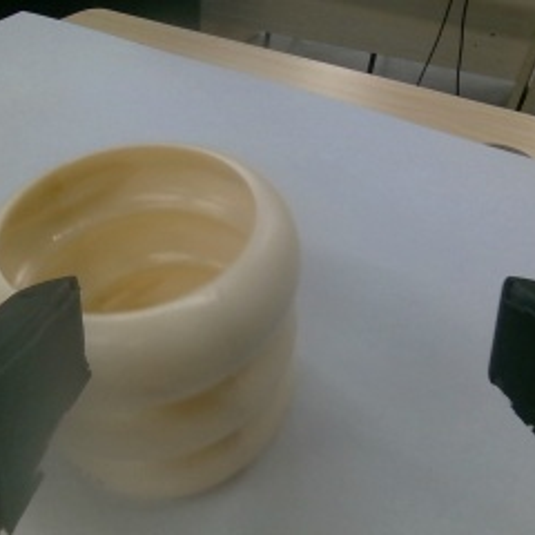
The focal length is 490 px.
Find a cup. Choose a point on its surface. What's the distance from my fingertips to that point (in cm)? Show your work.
Where the fingertips would meet: pixel (282, 295), depth ~ 11.2 cm
Cup: pixel (141, 310), depth ~ 12.1 cm
Ahead = object depth - fingertip depth = 12.1 - 11.2 = 0.9 cm
Right of the fingertips ~ -3.4 cm
Down from the fingertips ~ 0.4 cm
Straight-line distance = sqrt(ahead**2 + right**2 + down**2) = sqrt(0.9**2 + (-3.4)**2 + 0.4**2) = 3.5 cm
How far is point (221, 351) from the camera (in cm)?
12.5
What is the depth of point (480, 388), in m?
0.210
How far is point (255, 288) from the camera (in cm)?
12.9
